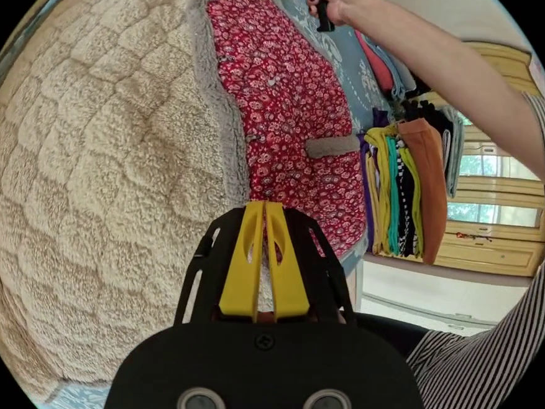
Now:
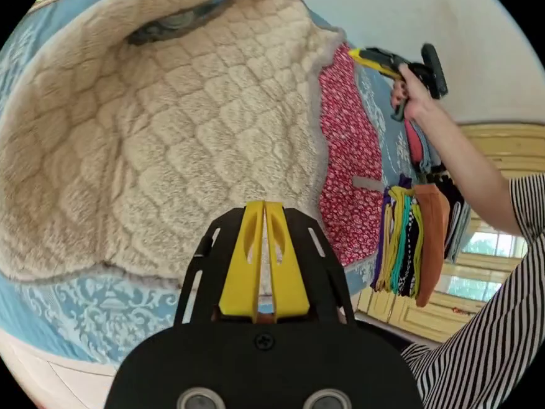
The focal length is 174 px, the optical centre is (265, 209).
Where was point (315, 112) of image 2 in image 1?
[206, 62]
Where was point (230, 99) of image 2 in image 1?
[49, 132]
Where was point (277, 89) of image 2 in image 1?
[123, 60]
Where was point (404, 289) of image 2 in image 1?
[407, 248]
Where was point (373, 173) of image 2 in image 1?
[337, 126]
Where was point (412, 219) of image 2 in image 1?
[403, 167]
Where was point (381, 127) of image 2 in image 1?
[335, 56]
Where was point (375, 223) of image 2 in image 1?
[356, 199]
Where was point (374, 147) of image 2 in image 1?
[331, 84]
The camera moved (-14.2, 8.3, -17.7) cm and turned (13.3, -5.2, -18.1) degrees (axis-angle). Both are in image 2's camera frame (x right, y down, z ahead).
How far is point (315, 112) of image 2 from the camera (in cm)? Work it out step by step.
Match in image 1: (206, 62)
Lens distortion: too large to triangulate
Estimated depth: about 43.5 cm
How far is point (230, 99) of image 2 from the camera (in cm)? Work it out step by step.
Match in image 1: (49, 132)
Lens distortion: too large to triangulate
Estimated depth: about 31.6 cm
